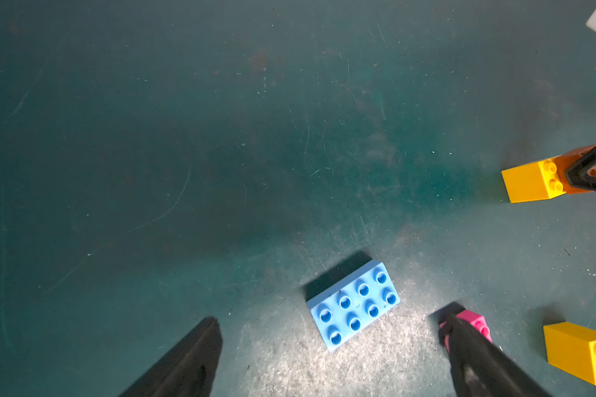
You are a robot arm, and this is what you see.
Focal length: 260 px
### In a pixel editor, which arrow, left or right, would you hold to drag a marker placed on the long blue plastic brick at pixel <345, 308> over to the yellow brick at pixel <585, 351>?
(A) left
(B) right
(B) right

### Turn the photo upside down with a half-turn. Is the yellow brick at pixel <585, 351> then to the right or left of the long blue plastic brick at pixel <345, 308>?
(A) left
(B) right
(A) left

